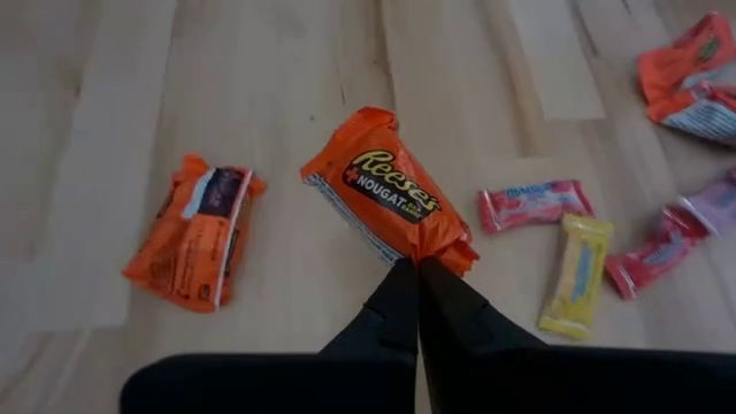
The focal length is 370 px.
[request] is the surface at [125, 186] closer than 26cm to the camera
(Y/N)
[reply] Y
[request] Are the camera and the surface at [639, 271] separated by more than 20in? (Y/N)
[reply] N
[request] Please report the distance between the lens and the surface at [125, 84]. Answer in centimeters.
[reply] around 22.0cm
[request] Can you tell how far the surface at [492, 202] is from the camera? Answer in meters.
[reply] around 0.197m
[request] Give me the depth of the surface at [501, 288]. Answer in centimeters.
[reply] around 18.8cm
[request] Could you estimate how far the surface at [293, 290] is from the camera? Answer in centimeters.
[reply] around 18.1cm
